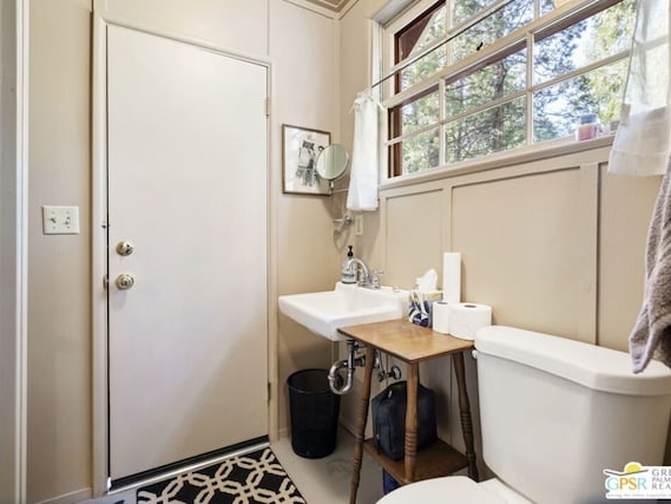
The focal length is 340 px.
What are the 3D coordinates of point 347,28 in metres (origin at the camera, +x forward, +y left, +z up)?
(1.93, -0.07, 1.28)

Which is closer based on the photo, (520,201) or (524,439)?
(524,439)

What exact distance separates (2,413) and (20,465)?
0.30 meters

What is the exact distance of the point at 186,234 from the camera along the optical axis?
158 cm

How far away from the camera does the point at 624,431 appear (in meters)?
0.71

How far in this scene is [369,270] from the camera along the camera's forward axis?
1794mm

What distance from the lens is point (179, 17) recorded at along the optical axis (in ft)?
5.08

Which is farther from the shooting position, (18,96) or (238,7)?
(238,7)

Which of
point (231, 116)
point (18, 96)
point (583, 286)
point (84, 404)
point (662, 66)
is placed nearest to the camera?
point (662, 66)

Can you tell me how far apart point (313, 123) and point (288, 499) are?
1839 mm

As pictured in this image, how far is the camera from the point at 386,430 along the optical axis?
1.22 m

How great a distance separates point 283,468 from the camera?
1.59m

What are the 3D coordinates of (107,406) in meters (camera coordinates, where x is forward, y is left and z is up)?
(1.44, 0.97, -0.66)

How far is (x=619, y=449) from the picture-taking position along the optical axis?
714 mm

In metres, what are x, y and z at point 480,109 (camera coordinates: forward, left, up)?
(1.28, -0.55, 0.54)

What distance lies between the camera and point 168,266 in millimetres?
1545

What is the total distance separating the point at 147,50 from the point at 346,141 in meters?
1.03

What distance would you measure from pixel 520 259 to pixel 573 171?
304mm

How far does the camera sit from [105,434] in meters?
1.43

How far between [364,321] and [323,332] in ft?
0.55

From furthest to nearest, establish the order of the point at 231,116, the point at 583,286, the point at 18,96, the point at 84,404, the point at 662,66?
the point at 231,116 > the point at 84,404 > the point at 18,96 > the point at 583,286 > the point at 662,66

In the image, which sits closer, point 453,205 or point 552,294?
point 552,294

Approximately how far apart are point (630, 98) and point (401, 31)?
127cm
